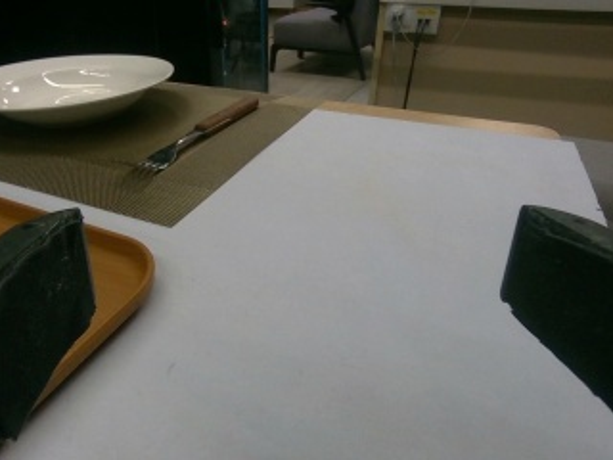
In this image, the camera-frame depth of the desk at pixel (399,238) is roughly 0.244 meters.
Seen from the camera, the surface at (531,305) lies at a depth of 0.087 meters.
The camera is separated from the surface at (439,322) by 0.189 meters.
